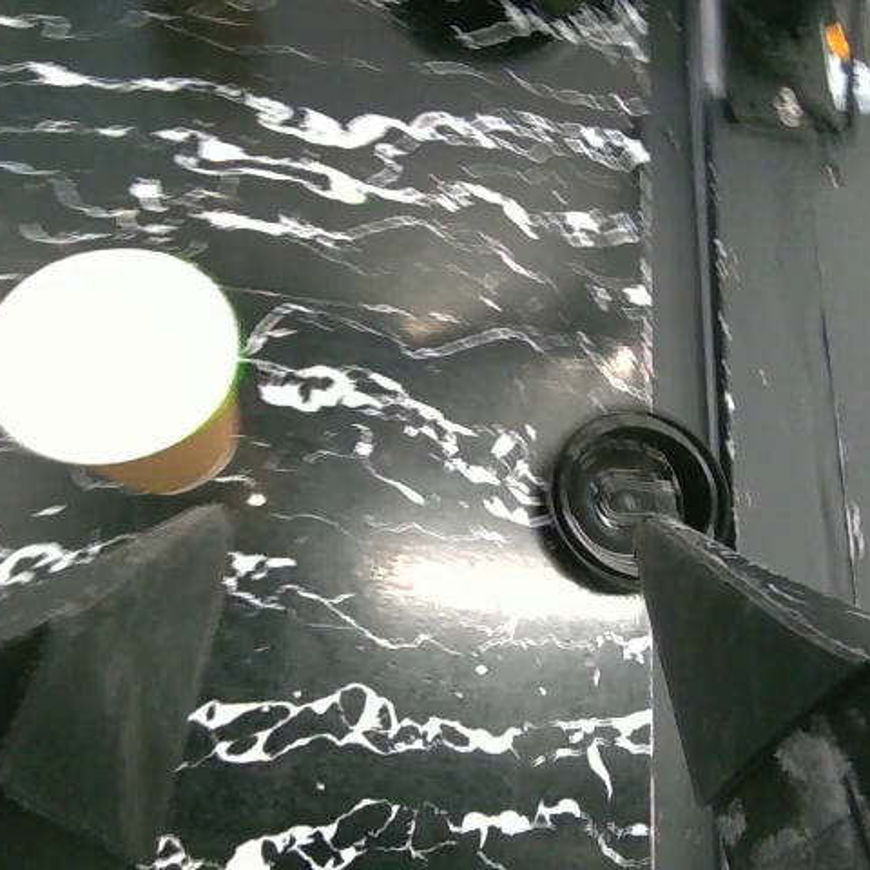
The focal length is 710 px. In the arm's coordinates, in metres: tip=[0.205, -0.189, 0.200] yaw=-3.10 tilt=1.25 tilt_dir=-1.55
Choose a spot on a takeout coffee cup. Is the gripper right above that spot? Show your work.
Takeout coffee cup: pixel (106, 363)
Where the gripper would land: (408, 636)
Error right in the image ≈ -0.116 m
Error up in the image ≈ 0.084 m
Image right, in the arm's axes = (cos(yaw), sin(yaw)) = (cos(-3.10), sin(-3.10)) = (-0.999, -0.042)
Image up, in the arm's axes = (-sin(yaw), cos(yaw)) = (0.042, -0.999)
Move = error right × image right + error up × image up = -0.116 × (-0.999, -0.042) + 0.084 × (0.042, -0.999) = (0.119, -0.079) m
Target = tip + move = (0.205, -0.189) + (0.119, -0.079) = (0.324, -0.268) m
Length of the move = √(0.119² + (-0.079)²) = 0.143 m
Lined up (within 0.02 m)? 0.143 ≥ 0.02, so no
